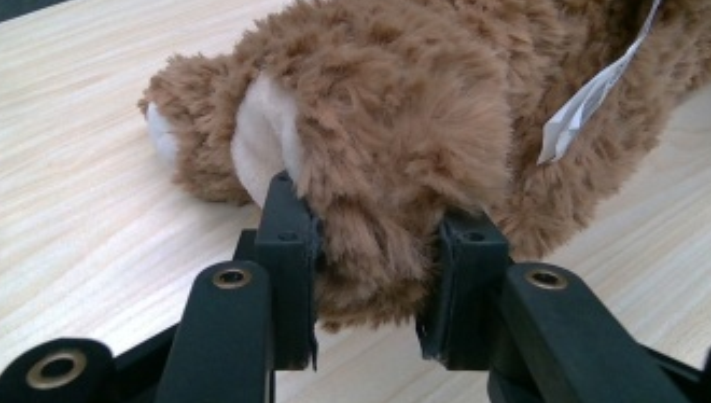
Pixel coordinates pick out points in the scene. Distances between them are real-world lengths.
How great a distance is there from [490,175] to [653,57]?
0.091m

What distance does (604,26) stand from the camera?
0.135 m

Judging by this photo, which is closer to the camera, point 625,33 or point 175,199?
point 625,33

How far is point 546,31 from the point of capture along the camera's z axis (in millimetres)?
117

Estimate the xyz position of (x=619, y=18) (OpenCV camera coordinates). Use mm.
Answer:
(75, -52, 136)

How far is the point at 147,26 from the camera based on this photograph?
0.326 m

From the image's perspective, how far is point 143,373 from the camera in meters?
0.065

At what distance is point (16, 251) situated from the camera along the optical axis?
21.3 cm

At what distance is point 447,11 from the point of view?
11.9 cm

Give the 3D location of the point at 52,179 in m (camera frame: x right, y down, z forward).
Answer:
(-0.163, -0.012, 0.240)

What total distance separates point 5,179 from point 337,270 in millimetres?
241

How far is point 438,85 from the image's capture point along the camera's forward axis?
0.093 meters

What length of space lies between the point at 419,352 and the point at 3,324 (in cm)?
17.7

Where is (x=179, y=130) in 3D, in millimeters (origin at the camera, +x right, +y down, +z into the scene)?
(-76, -31, 196)

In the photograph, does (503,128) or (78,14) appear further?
(78,14)

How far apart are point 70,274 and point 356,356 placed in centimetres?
13.6

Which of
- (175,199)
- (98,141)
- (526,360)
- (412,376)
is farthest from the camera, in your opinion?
(98,141)

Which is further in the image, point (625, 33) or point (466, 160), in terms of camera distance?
point (625, 33)

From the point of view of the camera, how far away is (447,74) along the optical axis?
94mm

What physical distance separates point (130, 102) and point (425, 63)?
0.786 feet

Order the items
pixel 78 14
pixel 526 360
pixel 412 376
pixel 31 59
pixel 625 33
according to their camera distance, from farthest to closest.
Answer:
1. pixel 78 14
2. pixel 31 59
3. pixel 412 376
4. pixel 625 33
5. pixel 526 360

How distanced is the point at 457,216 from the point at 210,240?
15.6 cm

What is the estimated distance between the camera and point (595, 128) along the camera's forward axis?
0.146 m
